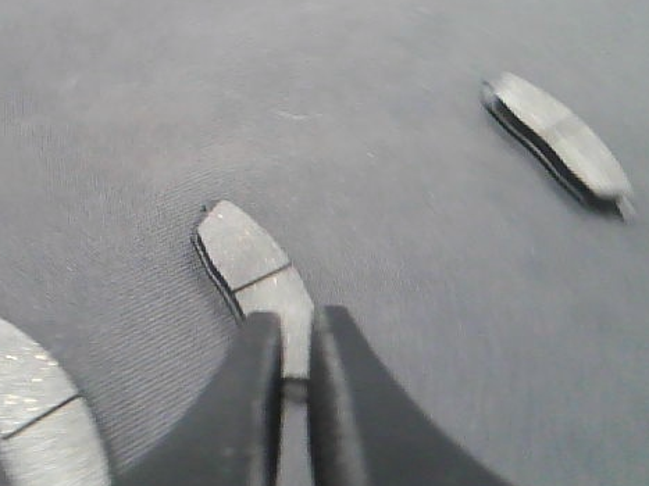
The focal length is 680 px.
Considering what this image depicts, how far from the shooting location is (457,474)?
0.239 feet

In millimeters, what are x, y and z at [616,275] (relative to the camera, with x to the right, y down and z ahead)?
(149, 16, 361)

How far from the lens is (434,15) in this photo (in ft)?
1.495

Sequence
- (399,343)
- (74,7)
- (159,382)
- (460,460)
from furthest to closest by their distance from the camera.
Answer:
(74,7) > (399,343) > (159,382) > (460,460)

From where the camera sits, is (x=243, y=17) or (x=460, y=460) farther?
(x=243, y=17)

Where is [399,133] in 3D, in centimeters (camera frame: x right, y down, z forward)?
(4.3, -6.3, 39.1)

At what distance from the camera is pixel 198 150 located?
36.5cm

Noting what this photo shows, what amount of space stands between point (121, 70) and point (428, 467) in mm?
362

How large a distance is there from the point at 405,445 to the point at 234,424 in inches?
0.78

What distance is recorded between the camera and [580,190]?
0.381 metres

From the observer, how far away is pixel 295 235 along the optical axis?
345 mm

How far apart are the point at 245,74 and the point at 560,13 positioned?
0.234m

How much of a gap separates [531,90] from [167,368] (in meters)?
0.264

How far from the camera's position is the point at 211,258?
31.8 centimetres

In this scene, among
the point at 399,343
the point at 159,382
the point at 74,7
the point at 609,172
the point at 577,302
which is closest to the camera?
the point at 159,382

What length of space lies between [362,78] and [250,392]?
346 mm

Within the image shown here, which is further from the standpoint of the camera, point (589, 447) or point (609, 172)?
point (609, 172)

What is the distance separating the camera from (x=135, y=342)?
304mm

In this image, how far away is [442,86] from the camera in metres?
0.418

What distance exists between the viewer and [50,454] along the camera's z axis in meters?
0.263

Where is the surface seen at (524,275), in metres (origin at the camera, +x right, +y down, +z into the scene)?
(0.101, 0.016, 0.352)

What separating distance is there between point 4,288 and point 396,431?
274 mm

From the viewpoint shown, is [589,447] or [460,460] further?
[589,447]
